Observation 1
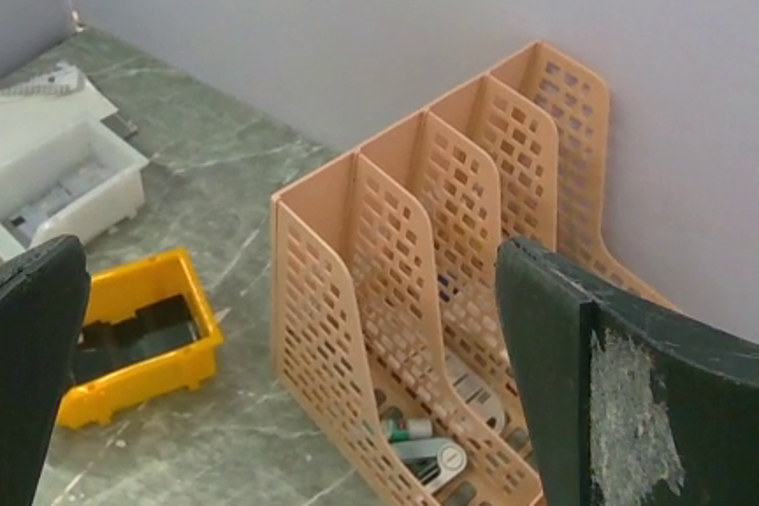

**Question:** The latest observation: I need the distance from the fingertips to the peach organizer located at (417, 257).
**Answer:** 16.3 inches

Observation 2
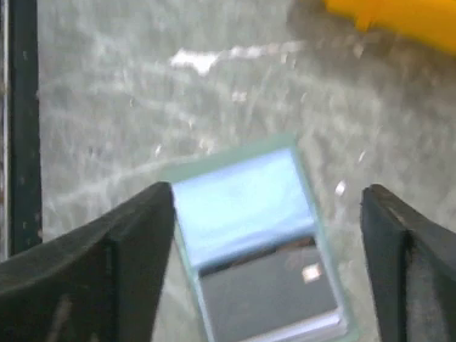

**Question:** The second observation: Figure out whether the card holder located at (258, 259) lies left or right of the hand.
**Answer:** left

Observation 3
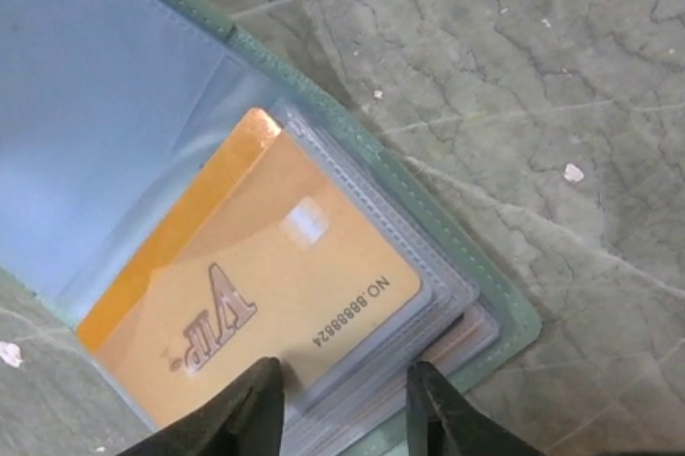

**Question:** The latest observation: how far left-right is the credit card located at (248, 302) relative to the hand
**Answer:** left by 1.0 inches

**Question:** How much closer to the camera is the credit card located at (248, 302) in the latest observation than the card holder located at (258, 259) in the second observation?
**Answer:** 7.1 inches

